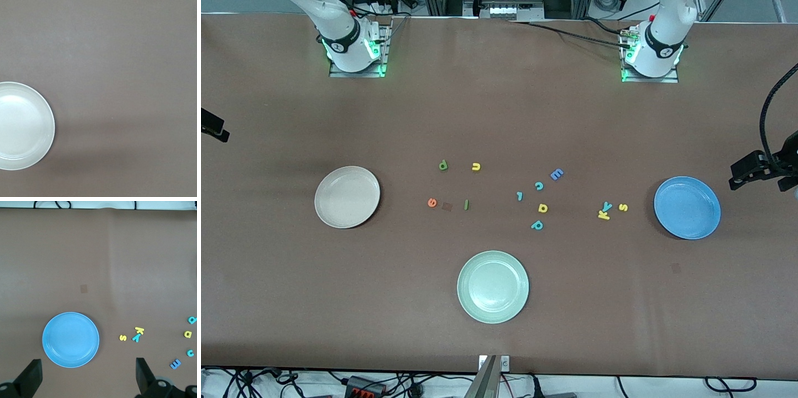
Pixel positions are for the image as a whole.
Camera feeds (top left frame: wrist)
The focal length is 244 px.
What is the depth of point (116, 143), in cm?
56.2
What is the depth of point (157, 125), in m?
0.554
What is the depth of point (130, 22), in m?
0.520
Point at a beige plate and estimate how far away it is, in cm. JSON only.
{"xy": [10, 125], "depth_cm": 55.5}
